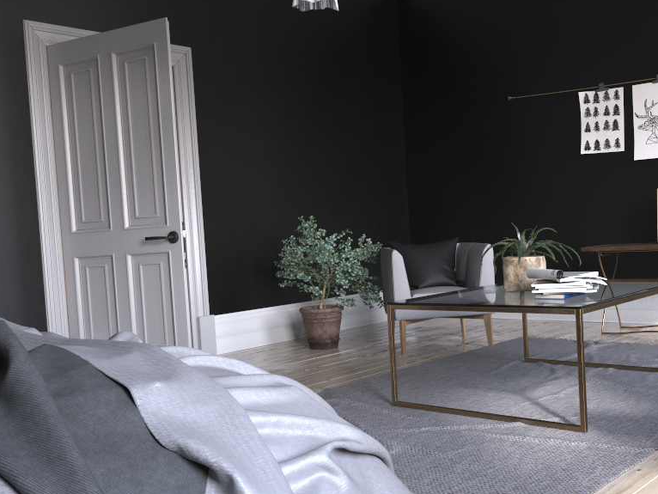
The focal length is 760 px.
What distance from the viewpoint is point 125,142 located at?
511 cm

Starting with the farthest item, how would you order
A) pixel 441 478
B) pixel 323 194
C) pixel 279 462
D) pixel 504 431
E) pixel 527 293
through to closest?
pixel 323 194 > pixel 527 293 > pixel 504 431 > pixel 441 478 > pixel 279 462

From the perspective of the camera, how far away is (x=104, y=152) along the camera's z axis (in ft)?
17.1

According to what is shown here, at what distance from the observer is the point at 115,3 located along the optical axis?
581 cm

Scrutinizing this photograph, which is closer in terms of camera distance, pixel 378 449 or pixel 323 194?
pixel 378 449

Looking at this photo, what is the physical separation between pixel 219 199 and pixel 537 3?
3.51m

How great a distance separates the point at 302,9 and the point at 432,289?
322cm

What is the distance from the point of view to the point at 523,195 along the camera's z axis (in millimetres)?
7375

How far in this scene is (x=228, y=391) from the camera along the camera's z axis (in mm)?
1619

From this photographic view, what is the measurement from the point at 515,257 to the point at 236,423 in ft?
10.3

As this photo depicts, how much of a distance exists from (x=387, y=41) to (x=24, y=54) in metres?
4.06

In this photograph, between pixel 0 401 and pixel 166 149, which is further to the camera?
pixel 166 149

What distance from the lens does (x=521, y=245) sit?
13.7 feet

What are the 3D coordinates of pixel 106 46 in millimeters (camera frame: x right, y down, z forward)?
(-1475, -1328, 5129)

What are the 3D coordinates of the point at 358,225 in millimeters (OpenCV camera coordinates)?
(301, -216, 7737)

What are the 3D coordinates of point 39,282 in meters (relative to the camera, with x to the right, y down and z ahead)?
(-2.00, 0.24, 5.29)

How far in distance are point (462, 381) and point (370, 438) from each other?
117 inches

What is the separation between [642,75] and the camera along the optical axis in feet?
21.5

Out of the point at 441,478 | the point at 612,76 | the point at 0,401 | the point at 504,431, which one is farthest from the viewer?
the point at 612,76

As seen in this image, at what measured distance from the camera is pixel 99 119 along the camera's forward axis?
5.22 metres

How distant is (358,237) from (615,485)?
17.1 feet

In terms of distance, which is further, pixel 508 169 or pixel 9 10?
pixel 508 169

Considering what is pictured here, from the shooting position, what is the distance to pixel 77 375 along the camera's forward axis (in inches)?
59.5
